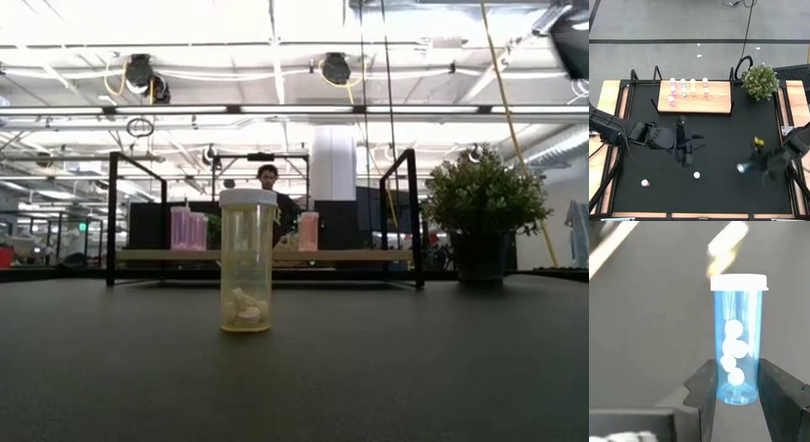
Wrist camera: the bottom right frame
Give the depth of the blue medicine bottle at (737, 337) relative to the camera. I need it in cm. ~9 cm
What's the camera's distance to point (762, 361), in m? ~0.10 m
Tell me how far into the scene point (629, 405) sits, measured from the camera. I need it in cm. ~21 cm
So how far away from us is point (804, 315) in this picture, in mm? ~286 mm
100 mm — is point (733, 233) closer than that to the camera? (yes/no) no
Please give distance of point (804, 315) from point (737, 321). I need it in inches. ~9 in
